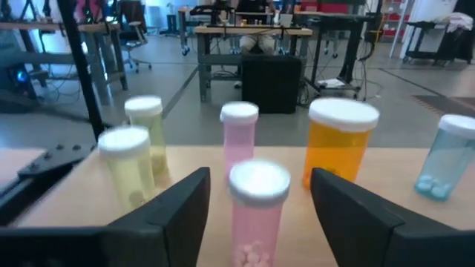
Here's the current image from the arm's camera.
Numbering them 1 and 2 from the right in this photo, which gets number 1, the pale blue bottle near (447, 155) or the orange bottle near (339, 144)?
the pale blue bottle
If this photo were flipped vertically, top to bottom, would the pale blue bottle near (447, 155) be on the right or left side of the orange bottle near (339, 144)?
right
